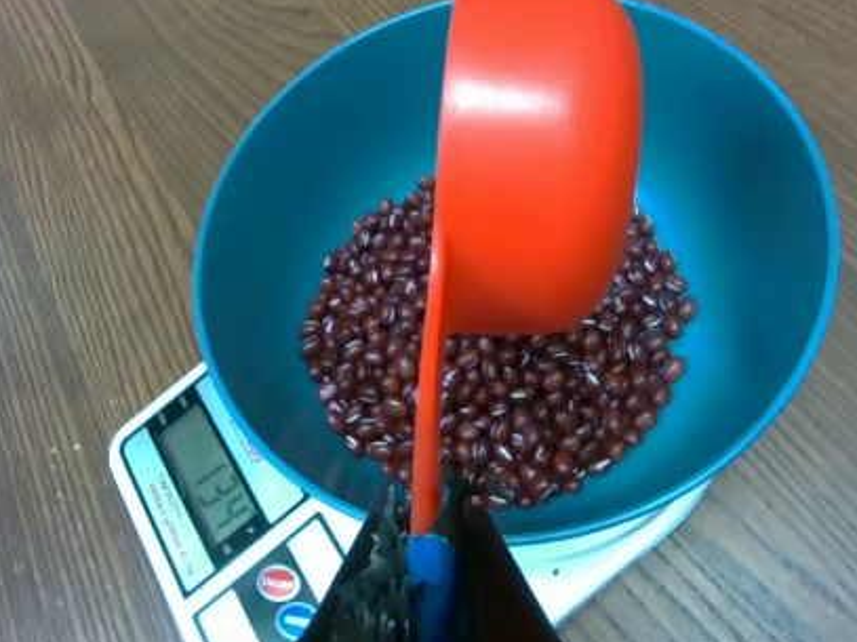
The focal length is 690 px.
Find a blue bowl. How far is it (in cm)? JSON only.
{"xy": [335, 150], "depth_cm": 23.3}
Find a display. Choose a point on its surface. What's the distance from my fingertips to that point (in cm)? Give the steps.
Where the fingertips would meet: at (447, 538), depth ≈ 9.5 cm
Display: at (213, 491), depth ≈ 24.7 cm
Ahead = object depth - fingertip depth = 24.7 - 9.5 = 15.2 cm
Right of the fingertips ≈ -8.5 cm
Down from the fingertips ≈ 3.9 cm
Distance = sqrt(ahead^2 + right^2 + down^2) = sqrt(15.2^2 + (-8.5)^2 + 3.9^2) = 17.8 cm
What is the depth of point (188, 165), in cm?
34.8
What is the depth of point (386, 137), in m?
0.243
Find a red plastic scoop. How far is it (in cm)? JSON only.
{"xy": [542, 91], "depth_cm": 9.7}
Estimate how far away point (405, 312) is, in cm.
21.8
